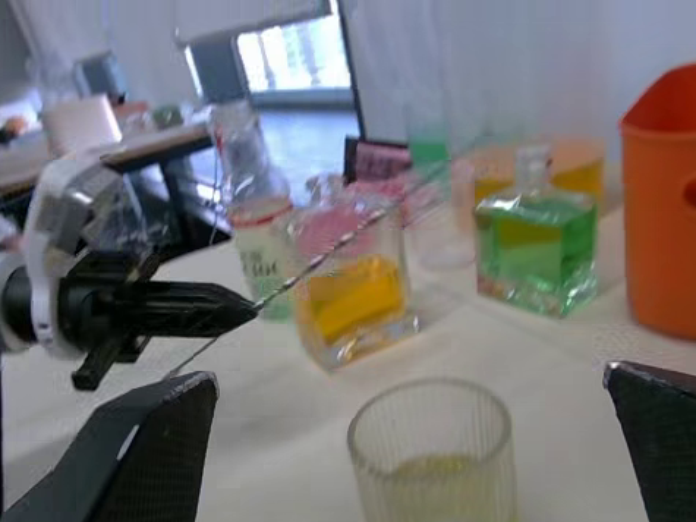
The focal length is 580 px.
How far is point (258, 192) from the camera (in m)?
0.514
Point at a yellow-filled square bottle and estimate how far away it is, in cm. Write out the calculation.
Pixel: (538, 229)
Edge pixels: (536, 145), (536, 311)
Span in pixels = 311 − 145 = 166 px
Real span ≈ 13.3 cm
Distance = focal length × real span ÷ span in pixels = 580 × 13.3 ÷ 166 = 46.5 cm
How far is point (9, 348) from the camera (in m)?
0.345
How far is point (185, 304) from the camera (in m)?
0.330
